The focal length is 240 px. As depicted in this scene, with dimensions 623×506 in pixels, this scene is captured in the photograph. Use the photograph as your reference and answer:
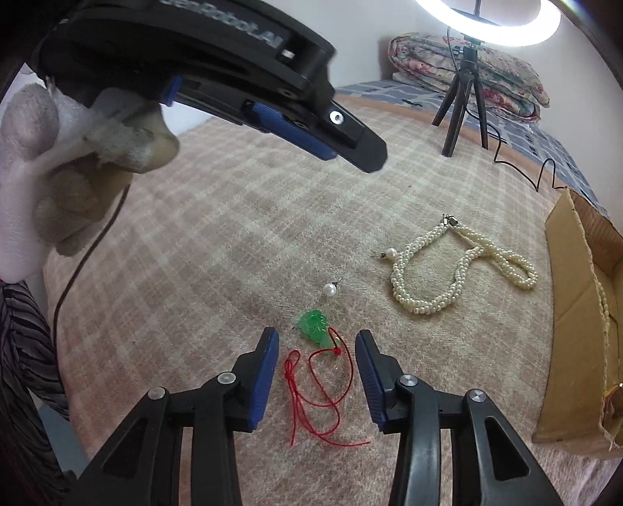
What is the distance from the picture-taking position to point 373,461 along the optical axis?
0.312 ft

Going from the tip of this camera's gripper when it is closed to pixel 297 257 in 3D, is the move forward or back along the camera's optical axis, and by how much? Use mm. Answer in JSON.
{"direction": "forward", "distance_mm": 49}

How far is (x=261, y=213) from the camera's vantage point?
212mm

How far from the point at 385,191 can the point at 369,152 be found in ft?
0.431

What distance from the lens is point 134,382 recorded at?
0.405 ft

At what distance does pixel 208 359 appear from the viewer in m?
0.135

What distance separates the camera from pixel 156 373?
12.8cm

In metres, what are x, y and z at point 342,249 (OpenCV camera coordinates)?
(0.022, -0.016, 0.180)

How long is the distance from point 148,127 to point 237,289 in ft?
0.398

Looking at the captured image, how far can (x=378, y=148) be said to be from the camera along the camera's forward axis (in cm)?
10.1

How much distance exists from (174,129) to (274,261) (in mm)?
465

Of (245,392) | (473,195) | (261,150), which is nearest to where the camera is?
(245,392)

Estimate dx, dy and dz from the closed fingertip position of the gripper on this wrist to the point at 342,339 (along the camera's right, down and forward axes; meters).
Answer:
(0.016, 0.005, 0.010)

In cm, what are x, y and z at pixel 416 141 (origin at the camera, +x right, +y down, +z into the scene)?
(15.8, -19.8, 30.4)

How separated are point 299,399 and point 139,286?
6.57 inches

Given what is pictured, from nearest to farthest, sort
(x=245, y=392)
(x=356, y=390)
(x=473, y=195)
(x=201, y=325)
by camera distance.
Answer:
(x=245, y=392) < (x=356, y=390) < (x=201, y=325) < (x=473, y=195)

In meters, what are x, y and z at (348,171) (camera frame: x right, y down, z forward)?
(0.038, -0.110, 0.247)

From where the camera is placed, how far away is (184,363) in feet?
0.437

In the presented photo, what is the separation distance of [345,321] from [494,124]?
0.859 metres

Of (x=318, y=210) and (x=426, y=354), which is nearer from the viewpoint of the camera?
(x=426, y=354)

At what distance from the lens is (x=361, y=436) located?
10.5 cm

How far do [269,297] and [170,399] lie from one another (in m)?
0.102

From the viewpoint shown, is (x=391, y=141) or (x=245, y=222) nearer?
(x=245, y=222)

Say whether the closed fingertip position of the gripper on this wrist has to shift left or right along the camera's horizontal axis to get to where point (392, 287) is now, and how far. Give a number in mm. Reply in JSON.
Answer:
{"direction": "right", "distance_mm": 53}

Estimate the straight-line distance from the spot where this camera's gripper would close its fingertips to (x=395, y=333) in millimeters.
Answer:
50

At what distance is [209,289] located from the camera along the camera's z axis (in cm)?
16.7

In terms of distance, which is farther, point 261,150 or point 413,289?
point 261,150
